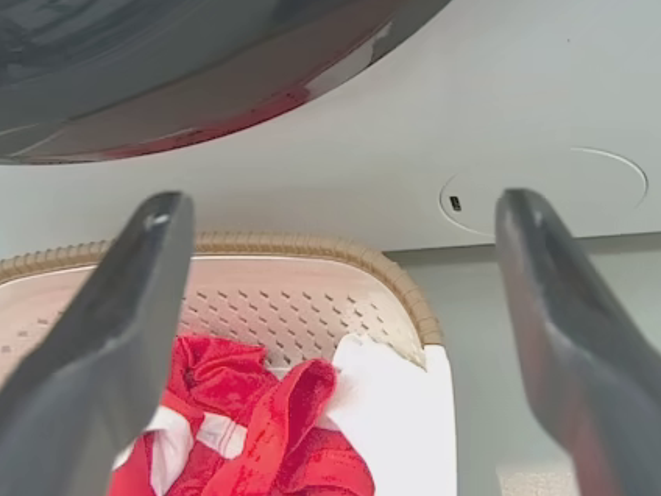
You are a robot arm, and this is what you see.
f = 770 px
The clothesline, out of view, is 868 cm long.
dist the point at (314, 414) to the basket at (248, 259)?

about 84 mm

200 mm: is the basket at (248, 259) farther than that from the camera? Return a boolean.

true

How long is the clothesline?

868 cm

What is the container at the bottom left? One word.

basket

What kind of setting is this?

a laundry area

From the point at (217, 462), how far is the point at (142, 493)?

about 39 mm

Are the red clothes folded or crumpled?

crumpled

